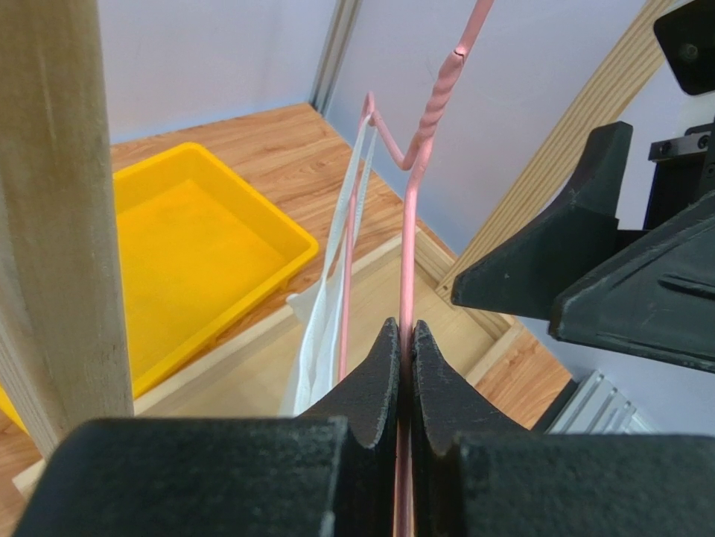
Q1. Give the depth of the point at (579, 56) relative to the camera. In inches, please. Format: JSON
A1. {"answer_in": 23}

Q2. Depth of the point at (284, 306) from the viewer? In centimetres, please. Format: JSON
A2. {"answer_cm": 67}

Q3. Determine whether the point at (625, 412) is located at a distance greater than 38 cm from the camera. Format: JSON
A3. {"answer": true}

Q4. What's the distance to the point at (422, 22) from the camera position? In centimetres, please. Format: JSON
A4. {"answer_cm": 76}

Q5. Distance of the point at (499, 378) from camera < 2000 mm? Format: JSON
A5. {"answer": true}

